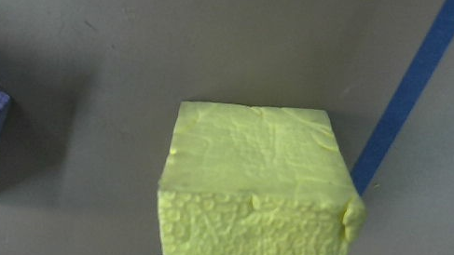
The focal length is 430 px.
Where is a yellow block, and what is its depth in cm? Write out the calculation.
Pixel: (262, 211)
Edges: (159, 218), (358, 227)
Apparent size = √((358 − 159)² + (227 − 218)²) = 199 px
True size ≈ 5.8 cm
Distance = focal length × true size ÷ apparent size = 430 × 5.8 ÷ 199 = 12.5 cm
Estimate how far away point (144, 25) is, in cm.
16.1
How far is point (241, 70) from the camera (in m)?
0.168
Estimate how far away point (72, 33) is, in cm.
16.4
